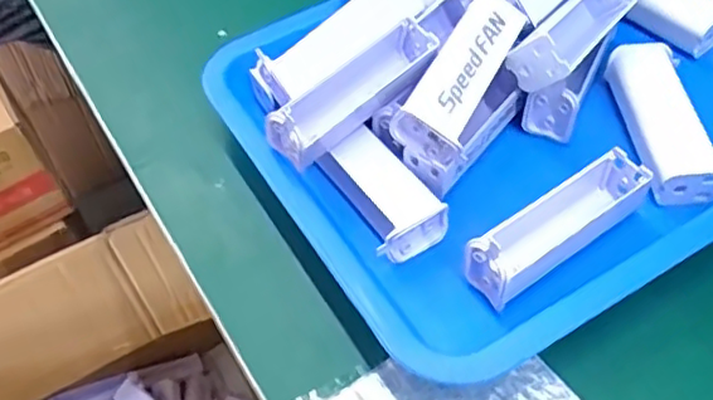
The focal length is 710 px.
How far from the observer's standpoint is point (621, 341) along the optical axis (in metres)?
0.416

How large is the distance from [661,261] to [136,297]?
0.664 metres

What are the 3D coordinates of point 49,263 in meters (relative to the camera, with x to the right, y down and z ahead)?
(-0.334, 0.069, 0.770)

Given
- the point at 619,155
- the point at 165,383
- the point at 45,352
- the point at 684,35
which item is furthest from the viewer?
the point at 165,383

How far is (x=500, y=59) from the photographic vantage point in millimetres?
384

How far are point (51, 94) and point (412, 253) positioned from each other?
103.6cm

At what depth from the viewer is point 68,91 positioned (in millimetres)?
1214

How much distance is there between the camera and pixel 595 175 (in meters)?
0.374

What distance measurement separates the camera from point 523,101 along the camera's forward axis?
16.03 inches

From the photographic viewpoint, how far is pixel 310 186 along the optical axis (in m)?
0.378

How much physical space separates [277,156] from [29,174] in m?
0.567

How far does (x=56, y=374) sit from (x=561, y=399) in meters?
0.705

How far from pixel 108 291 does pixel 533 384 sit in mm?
623

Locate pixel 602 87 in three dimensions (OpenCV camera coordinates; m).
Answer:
(0.152, -0.070, 0.437)

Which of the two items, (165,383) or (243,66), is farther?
(165,383)

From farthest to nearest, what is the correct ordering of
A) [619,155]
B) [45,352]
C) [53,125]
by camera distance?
[53,125], [45,352], [619,155]

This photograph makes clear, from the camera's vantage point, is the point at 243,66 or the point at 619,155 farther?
the point at 243,66

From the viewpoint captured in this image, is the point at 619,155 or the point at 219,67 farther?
the point at 219,67

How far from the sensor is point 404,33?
1.285 ft

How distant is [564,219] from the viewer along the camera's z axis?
0.374 m

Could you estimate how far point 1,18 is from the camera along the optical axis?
1.005 metres

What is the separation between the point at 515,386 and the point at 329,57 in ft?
0.730

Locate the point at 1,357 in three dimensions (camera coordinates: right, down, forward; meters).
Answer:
(-0.401, 0.179, 0.800)
